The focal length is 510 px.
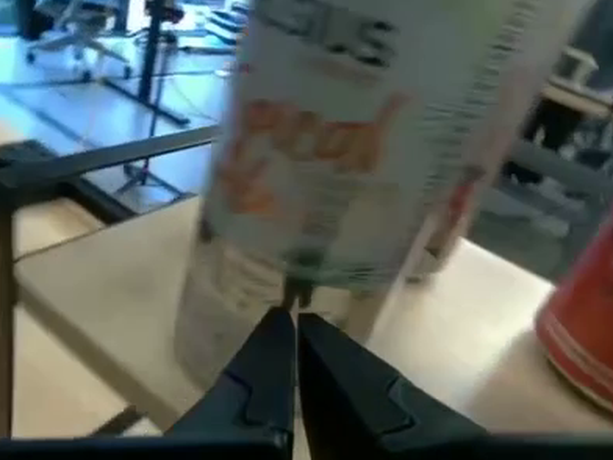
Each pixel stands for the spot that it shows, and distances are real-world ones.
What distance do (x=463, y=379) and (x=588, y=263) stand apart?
0.203ft

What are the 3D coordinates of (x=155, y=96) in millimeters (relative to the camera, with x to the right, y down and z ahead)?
(-1003, -885, 3281)

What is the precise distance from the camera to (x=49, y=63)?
10.688ft

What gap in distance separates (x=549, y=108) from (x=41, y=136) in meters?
2.641

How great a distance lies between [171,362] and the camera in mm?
142

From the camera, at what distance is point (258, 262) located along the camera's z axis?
12.4 centimetres

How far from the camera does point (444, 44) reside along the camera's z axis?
98mm

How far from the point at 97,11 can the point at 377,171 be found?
12.289 feet

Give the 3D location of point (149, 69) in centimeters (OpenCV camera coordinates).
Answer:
(-97.0, -98.5, 304.4)

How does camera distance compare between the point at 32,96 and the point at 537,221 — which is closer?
the point at 32,96

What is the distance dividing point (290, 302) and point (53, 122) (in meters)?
2.802

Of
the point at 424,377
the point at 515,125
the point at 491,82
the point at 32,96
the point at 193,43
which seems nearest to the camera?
the point at 491,82

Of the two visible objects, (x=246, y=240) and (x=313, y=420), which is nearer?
(x=313, y=420)

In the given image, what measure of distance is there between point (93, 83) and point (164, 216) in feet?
11.154

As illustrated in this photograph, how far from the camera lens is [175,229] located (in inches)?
7.89

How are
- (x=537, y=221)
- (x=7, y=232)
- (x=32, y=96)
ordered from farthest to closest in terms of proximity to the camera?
1. (x=537, y=221)
2. (x=32, y=96)
3. (x=7, y=232)

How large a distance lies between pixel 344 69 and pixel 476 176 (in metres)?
0.115

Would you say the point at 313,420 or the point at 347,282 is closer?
the point at 313,420

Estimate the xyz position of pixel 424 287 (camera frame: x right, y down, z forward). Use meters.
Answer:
(0.050, 0.025, 0.223)

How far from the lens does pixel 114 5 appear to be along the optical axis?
332.5 centimetres

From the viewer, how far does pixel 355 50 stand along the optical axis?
0.098m

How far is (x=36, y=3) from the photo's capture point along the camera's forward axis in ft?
10.248

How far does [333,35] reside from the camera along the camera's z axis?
9.7 cm
